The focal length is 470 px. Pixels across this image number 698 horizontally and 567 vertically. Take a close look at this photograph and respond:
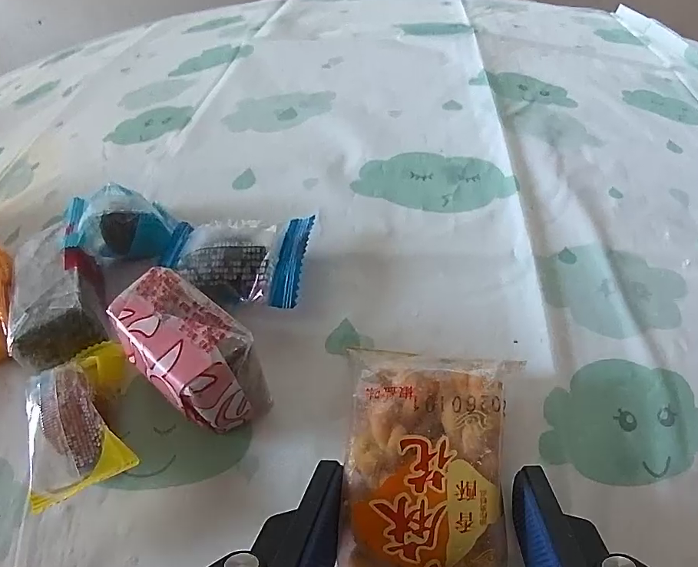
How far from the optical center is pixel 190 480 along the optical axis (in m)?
0.128

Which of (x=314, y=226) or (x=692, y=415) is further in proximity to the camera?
(x=314, y=226)

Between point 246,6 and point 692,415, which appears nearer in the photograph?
point 692,415

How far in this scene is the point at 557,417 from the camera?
12.8 cm

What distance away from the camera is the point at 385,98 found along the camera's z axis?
0.261m

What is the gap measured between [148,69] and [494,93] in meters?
0.286

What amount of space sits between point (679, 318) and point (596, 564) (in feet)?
0.400

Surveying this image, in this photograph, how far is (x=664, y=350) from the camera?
139 millimetres

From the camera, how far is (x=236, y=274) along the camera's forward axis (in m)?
0.160

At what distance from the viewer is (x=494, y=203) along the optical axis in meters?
0.192

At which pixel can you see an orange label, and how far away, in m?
(427, 486), 0.100 m

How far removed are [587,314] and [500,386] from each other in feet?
0.194

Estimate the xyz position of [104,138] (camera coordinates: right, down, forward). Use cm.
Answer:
(-16.7, -10.1, 27.9)

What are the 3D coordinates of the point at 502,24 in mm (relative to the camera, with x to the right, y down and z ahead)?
(121, -232, 354)

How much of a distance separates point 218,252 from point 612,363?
13.9cm

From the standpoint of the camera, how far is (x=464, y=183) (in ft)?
0.665

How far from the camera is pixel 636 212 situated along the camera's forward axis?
0.610 ft

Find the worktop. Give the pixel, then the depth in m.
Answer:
[580, 179], 0.202 m

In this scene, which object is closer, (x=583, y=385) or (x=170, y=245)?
(x=583, y=385)
